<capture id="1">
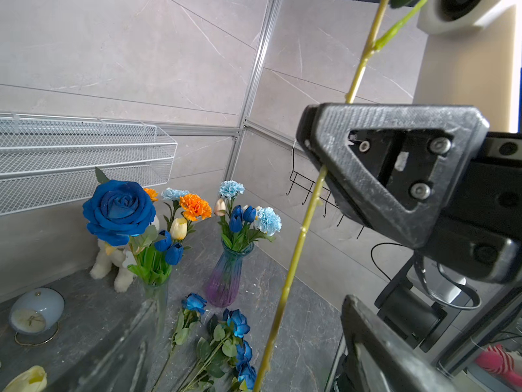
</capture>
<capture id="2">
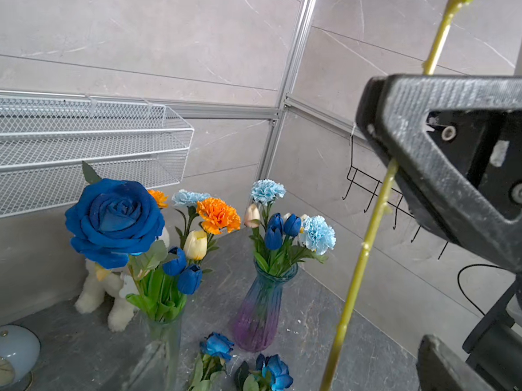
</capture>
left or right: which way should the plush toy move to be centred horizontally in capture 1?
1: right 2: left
1
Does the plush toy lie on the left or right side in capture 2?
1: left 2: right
1
